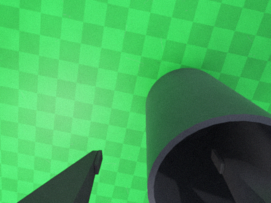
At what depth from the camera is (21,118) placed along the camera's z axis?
0.208m

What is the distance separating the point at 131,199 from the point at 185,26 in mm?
194

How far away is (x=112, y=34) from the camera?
178 millimetres

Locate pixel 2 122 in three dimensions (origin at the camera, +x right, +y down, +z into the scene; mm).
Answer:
(-137, 22, 210)

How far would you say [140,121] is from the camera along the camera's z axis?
20.3 centimetres

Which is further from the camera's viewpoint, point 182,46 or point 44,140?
point 44,140

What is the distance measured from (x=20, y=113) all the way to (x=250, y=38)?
0.743ft

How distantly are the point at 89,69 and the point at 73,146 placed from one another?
0.281ft

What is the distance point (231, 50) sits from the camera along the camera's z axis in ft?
0.585

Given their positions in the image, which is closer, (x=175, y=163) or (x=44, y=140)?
(x=175, y=163)

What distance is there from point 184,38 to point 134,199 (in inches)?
7.19

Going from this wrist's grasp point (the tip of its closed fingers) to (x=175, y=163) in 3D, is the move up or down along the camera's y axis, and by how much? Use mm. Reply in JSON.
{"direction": "down", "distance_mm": 19}

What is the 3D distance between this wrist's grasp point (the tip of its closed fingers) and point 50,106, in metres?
0.129

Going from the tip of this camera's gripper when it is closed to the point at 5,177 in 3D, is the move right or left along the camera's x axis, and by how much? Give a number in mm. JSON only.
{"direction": "left", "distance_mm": 161}

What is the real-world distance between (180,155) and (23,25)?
17.9 cm

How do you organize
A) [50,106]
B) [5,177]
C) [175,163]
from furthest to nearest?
[5,177]
[50,106]
[175,163]

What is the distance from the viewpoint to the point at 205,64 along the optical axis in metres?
0.183

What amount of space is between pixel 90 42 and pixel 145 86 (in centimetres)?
6.4

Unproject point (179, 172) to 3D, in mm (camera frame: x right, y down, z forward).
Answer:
(33, 54, 155)

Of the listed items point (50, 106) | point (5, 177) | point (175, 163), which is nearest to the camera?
point (175, 163)

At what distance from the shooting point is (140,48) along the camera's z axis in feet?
0.592

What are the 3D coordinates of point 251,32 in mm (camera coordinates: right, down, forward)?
(98, -59, 173)

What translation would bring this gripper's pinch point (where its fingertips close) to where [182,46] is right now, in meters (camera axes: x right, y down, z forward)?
(0.029, -0.079, 0.058)

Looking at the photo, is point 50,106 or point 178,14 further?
point 50,106

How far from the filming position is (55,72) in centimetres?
19.0

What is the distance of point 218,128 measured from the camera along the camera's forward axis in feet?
0.620

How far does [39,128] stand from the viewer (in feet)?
0.690
